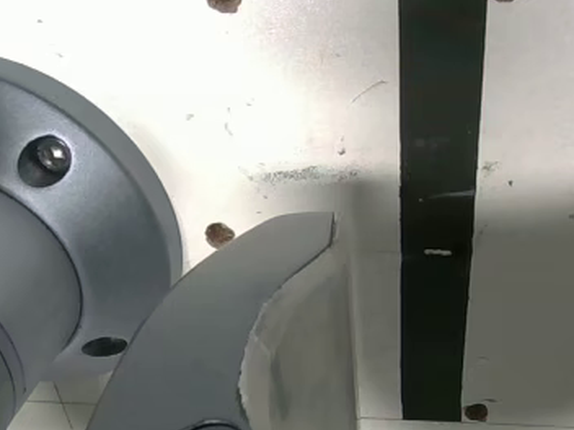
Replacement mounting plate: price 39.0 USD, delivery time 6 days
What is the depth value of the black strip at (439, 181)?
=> 16.8 centimetres
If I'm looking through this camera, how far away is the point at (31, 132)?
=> 16.4 centimetres
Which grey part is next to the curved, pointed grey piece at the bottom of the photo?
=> The round grey flange with recessed holes is next to it, on its left.
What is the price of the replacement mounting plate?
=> 39.0 USD
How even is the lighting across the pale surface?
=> It is uneven, with a bright glare toward the upper left and a soft shadow toward the lower right.
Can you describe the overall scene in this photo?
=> A pale, scuffed flat surface with a few brownish round spots is seen close up, with a dark stripe running down it. Grey machine parts, including a round flange with recessed holes and a curved piece, fill the lower left.
